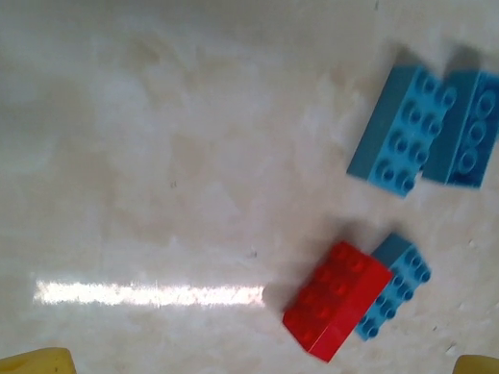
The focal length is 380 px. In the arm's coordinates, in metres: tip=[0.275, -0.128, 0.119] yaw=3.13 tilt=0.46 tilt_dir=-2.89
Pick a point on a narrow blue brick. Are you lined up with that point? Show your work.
Narrow blue brick: pixel (397, 285)
Spot straight below the gripper: (169, 236)
Error right in the picture: about 0.129 m
Error up in the picture: about -0.045 m
Picture right, in the arm's axes = (cos(yaw), sin(yaw)) = (cos(3.13), sin(3.13)) = (-1.000, 0.012)
Picture up, in the arm's axes = (-sin(yaw), cos(yaw)) = (-0.012, -1.000)
Move = error right * picture right + error up * picture up = 0.129 * (-1.000, 0.012) + (-0.045) * (-0.012, -1.000) = (-0.128, 0.047) m
Goal = tip + move = (0.275, -0.128) + (-0.128, 0.047) = (0.147, -0.081) m
Length of the move = sqrt((-0.128)^2 + 0.047^2) = 0.136 m
Lined up (within 0.02 m)? 0.136 >= 0.02, so no
